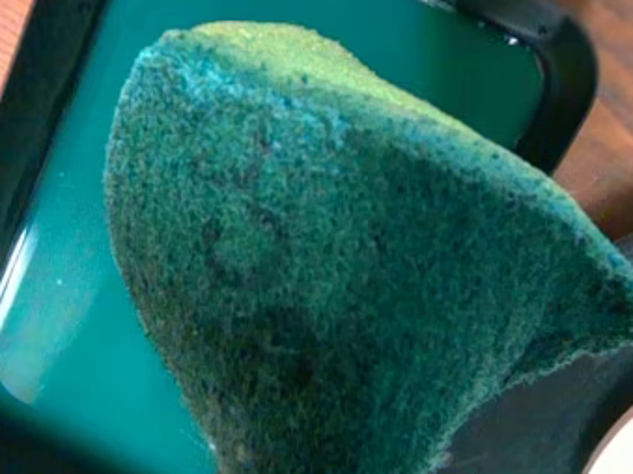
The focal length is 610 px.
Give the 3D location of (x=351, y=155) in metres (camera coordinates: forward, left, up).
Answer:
(0.063, -0.004, 0.008)

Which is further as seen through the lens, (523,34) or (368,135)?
(523,34)

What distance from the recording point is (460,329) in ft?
0.22

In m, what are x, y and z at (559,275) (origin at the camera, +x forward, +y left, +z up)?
(0.070, -0.028, -0.004)

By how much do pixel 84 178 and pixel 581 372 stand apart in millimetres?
227

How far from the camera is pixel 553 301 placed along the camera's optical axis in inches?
2.78

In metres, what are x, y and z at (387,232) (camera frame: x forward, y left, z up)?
(0.063, -0.007, 0.000)

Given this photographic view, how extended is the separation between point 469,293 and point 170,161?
36 millimetres

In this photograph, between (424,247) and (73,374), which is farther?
(73,374)

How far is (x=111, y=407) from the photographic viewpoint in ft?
0.92

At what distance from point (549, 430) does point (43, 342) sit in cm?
22.9

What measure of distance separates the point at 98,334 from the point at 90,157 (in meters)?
0.08

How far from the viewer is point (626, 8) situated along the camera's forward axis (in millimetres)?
234

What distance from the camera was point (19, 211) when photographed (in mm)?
260

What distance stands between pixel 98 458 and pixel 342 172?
27.1cm

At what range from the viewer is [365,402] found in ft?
0.21

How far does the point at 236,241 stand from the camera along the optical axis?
0.215ft

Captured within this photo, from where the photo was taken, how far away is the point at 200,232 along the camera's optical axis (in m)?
0.07

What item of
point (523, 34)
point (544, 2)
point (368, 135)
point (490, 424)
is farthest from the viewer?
point (490, 424)

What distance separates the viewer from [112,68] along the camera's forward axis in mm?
250

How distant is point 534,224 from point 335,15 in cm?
19.4

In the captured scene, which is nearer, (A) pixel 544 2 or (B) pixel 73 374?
(A) pixel 544 2

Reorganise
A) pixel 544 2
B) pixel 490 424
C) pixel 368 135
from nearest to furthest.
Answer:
1. pixel 368 135
2. pixel 544 2
3. pixel 490 424
